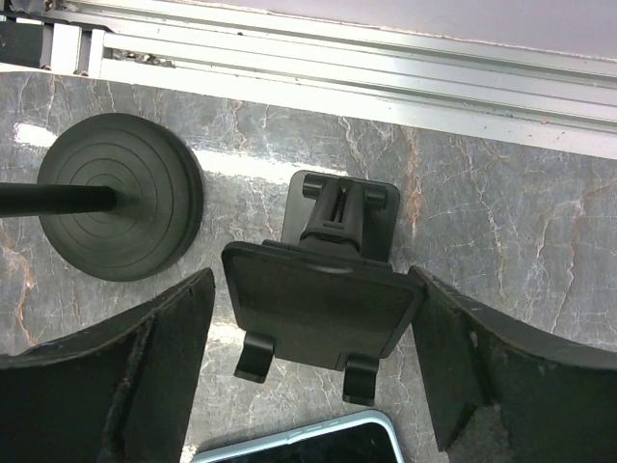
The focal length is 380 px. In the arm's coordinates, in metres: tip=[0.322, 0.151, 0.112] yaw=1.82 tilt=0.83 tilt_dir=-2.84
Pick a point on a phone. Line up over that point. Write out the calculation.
Phone: pixel (359, 438)
Where the gripper would land: (309, 279)
Offset right in the picture: about 0.025 m
Offset up in the picture: about -0.121 m
Picture right, in the arm's axes = (cos(yaw), sin(yaw)) = (cos(1.82), sin(1.82)) = (-0.247, 0.969)
Picture up, in the arm's axes = (-sin(yaw), cos(yaw)) = (-0.969, -0.247)
Move = offset right * picture right + offset up * picture up = 0.025 * (-0.247, 0.969) + (-0.121) * (-0.969, -0.247) = (0.111, 0.054) m
New position = tip + move = (0.322, 0.151) + (0.111, 0.054) = (0.433, 0.205) m
Length of the move = sqrt(0.111^2 + 0.054^2) = 0.123 m
Lined up to begin with (within 0.02 m)? 0.123 >= 0.02, so no
